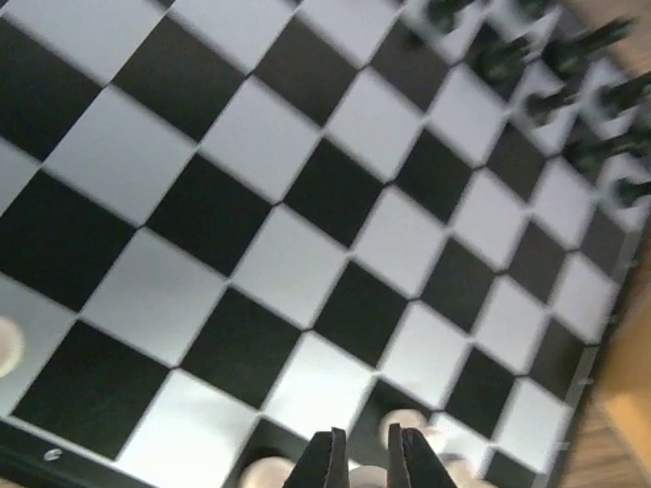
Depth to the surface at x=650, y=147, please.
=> About 25.3 cm.
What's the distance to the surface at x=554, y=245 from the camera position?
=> About 22.6 cm.
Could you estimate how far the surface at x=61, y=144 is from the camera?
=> About 15.8 cm.
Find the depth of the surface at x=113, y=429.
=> About 15.3 cm.
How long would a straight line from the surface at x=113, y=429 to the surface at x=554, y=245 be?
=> About 18.9 cm.
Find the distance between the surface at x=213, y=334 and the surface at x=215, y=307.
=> About 0.9 cm.
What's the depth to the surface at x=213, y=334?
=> About 16.7 cm.
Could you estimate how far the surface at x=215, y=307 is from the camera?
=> About 16.8 cm.
